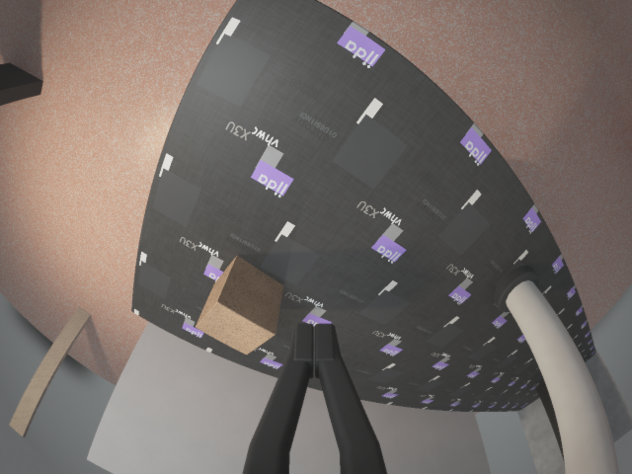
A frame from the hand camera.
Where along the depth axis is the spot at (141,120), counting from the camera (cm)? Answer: 89.6 cm
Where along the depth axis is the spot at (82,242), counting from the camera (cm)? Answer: 126.0 cm
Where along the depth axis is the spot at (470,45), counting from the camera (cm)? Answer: 71.1 cm
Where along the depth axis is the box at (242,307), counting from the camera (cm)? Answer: 25.4 cm
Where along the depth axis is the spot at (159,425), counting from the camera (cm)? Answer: 43.7 cm
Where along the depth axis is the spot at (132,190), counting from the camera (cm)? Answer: 107.5 cm
